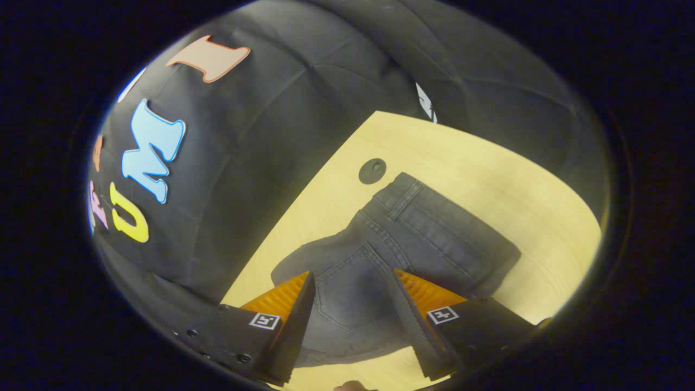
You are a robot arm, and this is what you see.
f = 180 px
Input: camera to the spot at pixel <403, 94> distance pls
[a] 18.8 inches [b] 29.2 inches [c] 7.8 inches [d] 12.1 inches
Output: [a] 18.8 inches
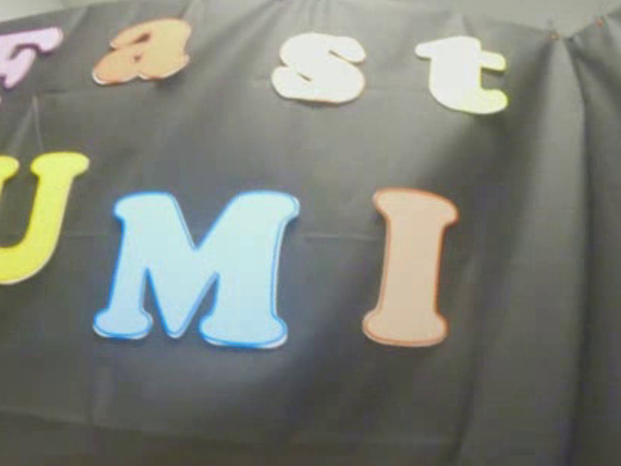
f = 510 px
Input: camera to the spot at pixel <193, 71> distance pls
[a] 61.9 inches [b] 27.3 inches [c] 41.1 inches [d] 93.1 inches
Output: [c] 41.1 inches
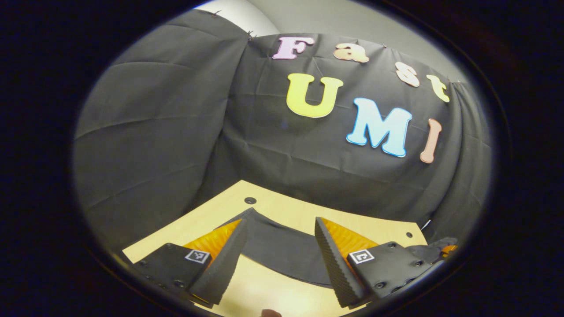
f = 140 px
Input: camera to the tabletop at <282, 211> distance pls
[a] 24.2 inches [b] 36.8 inches
Output: [a] 24.2 inches
